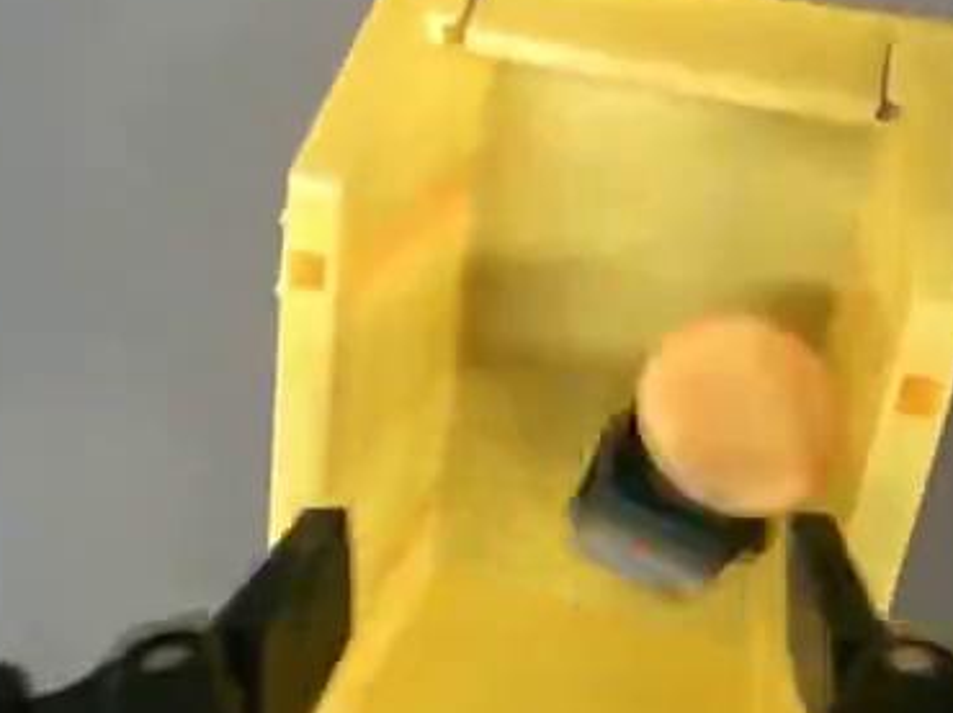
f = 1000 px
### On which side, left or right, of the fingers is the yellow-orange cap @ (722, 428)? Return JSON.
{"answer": "right"}

